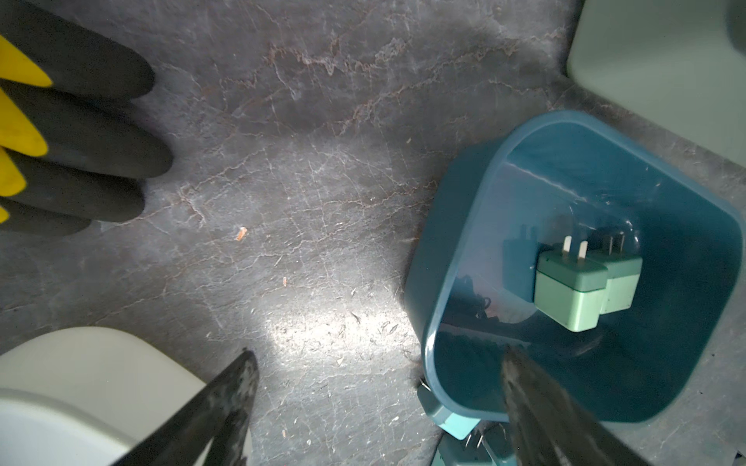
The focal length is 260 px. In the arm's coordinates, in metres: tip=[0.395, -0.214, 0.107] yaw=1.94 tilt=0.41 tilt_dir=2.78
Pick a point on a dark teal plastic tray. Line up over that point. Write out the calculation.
Dark teal plastic tray: pixel (553, 181)
Spot straight below the gripper: (339, 282)
Offset right in the picture ≈ 0.170 m
Offset up in the picture ≈ 0.064 m
Picture right, in the arm's axes = (cos(yaw), sin(yaw)) = (cos(1.94), sin(1.94)) = (-0.361, 0.933)
Picture up, in the arm's axes = (-sin(yaw), cos(yaw)) = (-0.933, -0.361)
Move = offset right × picture right + offset up × picture up = 0.170 × (-0.361, 0.933) + 0.064 × (-0.933, -0.361) = (-0.121, 0.136) m
Goal = tip + move = (0.395, -0.214) + (-0.121, 0.136) = (0.274, -0.078) m
Distance to move = √((-0.121)² + 0.136²) = 0.182 m
Already lined up (within 0.02 m)? 0.182 ≥ 0.02, so no
